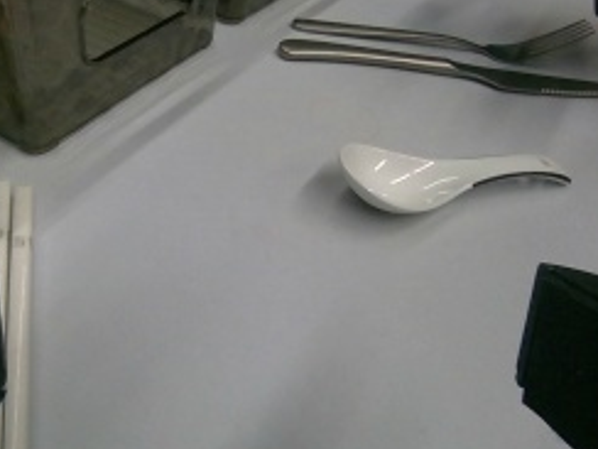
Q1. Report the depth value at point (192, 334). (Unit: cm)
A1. 18.6

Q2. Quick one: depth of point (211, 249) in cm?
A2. 21.5

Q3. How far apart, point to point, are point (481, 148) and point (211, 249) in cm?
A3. 16.7

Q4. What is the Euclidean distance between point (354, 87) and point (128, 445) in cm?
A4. 23.9

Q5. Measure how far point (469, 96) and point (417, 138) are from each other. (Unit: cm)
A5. 6.4

